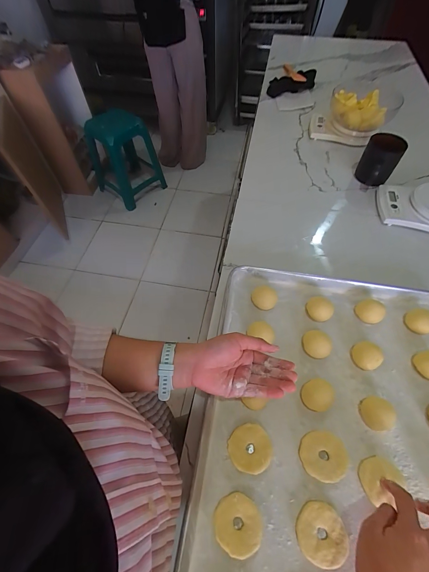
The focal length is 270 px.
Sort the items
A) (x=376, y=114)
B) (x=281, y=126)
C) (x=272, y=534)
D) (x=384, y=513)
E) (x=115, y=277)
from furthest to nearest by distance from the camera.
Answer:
(x=115, y=277) > (x=281, y=126) > (x=376, y=114) > (x=272, y=534) > (x=384, y=513)

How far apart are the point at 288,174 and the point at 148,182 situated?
1.37 metres

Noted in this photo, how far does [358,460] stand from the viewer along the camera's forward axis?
36.1 centimetres

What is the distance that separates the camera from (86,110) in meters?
1.64

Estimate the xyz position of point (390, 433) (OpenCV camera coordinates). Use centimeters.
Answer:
(25.0, 21.0, 38.1)

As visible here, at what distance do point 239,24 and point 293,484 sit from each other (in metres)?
2.68

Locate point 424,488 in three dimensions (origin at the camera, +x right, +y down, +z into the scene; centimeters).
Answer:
(27.2, 26.2, 34.6)

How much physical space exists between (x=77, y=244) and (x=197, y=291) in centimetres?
90.6

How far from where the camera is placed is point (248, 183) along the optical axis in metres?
0.80

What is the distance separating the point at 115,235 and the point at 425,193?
1.63m

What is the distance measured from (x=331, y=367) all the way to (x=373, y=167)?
49.1 cm

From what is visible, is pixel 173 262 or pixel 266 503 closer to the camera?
pixel 266 503

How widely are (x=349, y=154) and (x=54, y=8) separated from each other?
2.26 m

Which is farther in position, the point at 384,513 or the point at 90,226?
the point at 90,226

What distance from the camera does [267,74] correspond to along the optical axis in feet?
3.48

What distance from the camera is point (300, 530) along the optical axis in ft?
1.05

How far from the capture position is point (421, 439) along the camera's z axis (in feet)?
1.23

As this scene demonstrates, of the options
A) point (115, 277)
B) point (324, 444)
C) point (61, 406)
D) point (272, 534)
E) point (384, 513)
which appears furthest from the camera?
point (115, 277)

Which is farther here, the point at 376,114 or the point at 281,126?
the point at 281,126

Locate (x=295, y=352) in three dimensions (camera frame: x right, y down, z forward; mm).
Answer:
(136, 111, 449)

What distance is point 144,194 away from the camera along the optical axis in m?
1.91

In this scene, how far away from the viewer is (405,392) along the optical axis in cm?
41.2

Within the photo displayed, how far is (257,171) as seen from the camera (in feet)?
2.50
